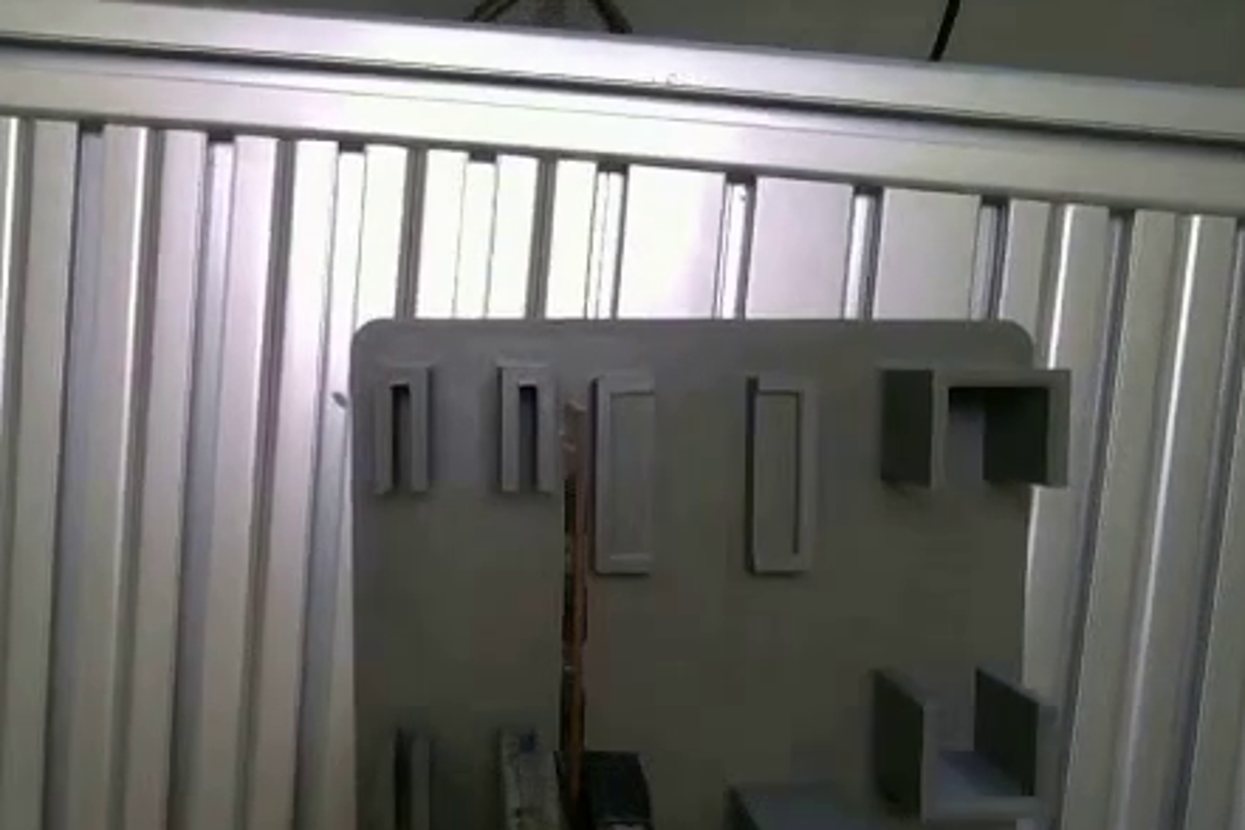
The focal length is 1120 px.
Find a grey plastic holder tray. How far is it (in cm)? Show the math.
Location: (817, 484)
Endpoints: (357, 612), (1020, 612)
Size in pixels = 1020 - 357 = 663 px
Actual size ≈ 20.4 cm
Depth = focal length · actual size / size in pixels = 1120 · 20.4 / 663 = 34.5 cm
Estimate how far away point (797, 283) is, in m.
0.341
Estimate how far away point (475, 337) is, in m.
0.333
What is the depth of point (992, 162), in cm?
34.1
